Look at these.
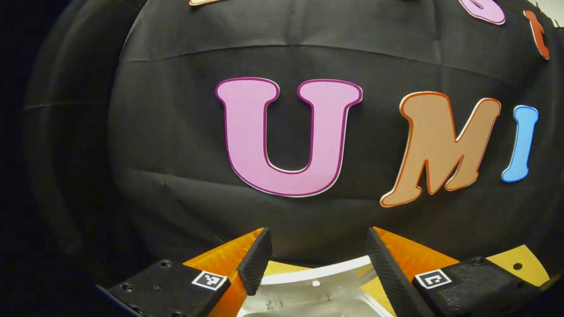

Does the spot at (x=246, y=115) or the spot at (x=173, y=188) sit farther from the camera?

The spot at (x=173, y=188).

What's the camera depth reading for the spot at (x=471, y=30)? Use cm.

Roughly 21.0 cm.

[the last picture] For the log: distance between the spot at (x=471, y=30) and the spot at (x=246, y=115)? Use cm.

Roughly 60.2 cm.

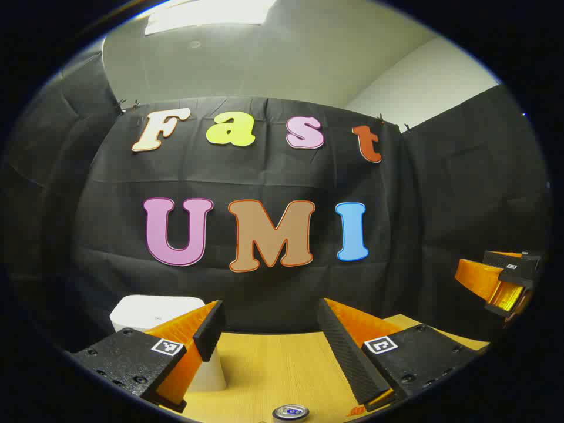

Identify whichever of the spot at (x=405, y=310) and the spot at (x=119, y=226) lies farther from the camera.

The spot at (x=405, y=310).

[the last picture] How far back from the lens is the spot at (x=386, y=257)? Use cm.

Roughly 69.0 cm.

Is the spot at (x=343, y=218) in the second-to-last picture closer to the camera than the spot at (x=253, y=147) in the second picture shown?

Yes.

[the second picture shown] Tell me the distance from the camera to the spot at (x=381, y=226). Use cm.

Roughly 70.6 cm.

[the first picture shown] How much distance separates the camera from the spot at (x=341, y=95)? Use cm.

Roughly 34.6 cm.

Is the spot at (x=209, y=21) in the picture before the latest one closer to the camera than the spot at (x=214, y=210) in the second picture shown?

Yes.

